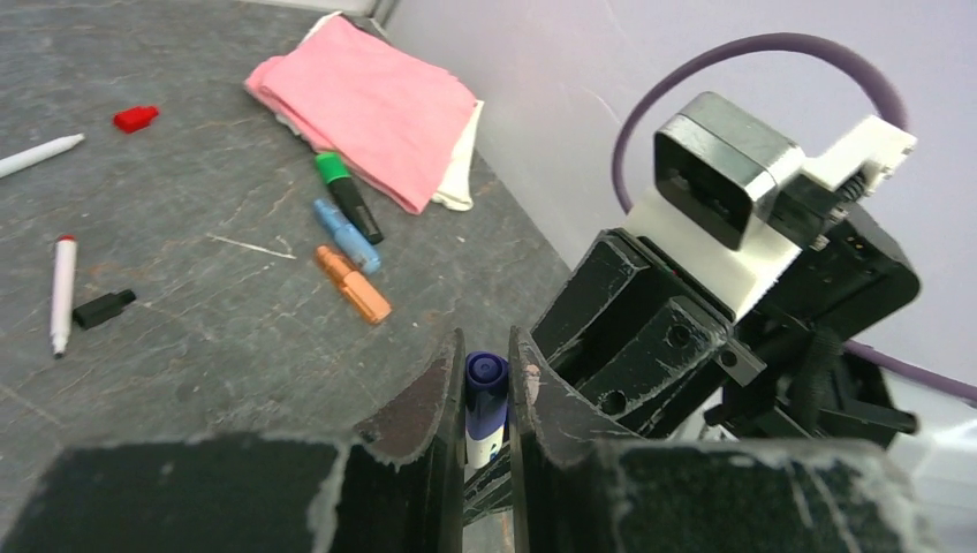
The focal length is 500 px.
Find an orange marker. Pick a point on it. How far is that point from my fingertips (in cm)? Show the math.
Where the fingertips would meet: at (489, 340), depth ~ 14.9 cm
Orange marker: at (371, 304), depth ~ 43.6 cm
Ahead = object depth - fingertip depth = 43.6 - 14.9 = 28.7 cm
Right of the fingertips ~ -10.7 cm
Down from the fingertips ~ 0.5 cm
Total distance = sqrt(ahead**2 + right**2 + down**2) = sqrt(28.7**2 + (-10.7)**2 + 0.5**2) = 30.6 cm
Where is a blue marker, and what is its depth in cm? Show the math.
Position in the image: (361, 252)
Edges: (315, 202), (377, 270)
Apparent size = sqrt((377 - 315)**2 + (270 - 202)**2) = 92 px
Physical size ~ 8.7 cm
Distance from the camera = focal length * physical size / apparent size = 500 * 8.7 / 92 = 47.3 cm
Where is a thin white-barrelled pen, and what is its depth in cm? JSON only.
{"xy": [66, 250], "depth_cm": 31.8}
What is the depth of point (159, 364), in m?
0.323
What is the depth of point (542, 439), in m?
0.071
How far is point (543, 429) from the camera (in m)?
0.077
